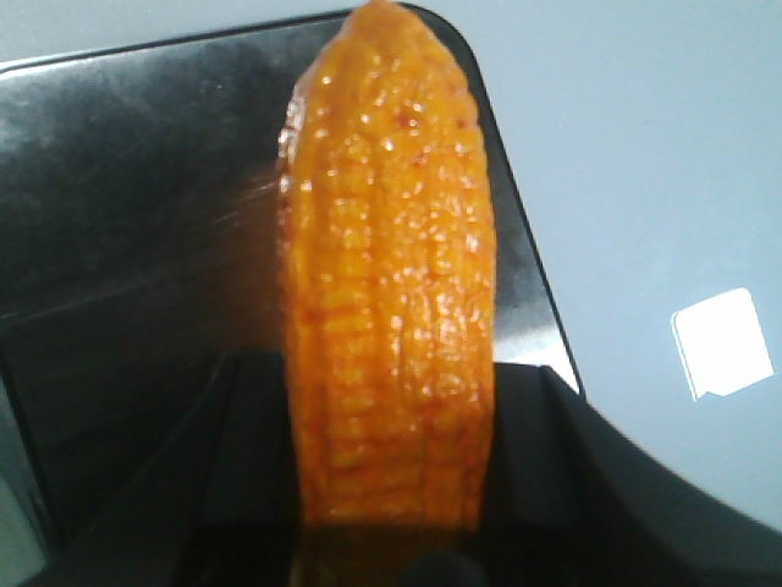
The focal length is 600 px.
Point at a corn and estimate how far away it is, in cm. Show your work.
Location: (386, 239)
Opposite edges: (280, 264), (494, 264)
Span in the image = 494 − 280 = 214 px
True span ≈ 3.4 cm
Depth = focal length × true span / span in the image = 600 × 3.4 / 214 = 9.5 cm
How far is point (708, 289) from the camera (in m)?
0.24
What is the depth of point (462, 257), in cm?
9.2
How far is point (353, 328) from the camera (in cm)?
8.7
